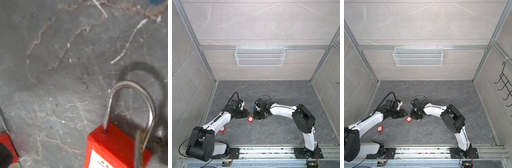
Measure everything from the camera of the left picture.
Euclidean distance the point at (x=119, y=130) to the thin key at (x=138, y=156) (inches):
1
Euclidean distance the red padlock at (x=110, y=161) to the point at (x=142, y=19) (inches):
3
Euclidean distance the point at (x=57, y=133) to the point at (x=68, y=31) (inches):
4
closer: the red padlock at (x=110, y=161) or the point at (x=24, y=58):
red padlock at (x=110, y=161)
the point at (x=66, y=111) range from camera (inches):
6
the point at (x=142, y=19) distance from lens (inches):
3
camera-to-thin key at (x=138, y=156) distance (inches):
3
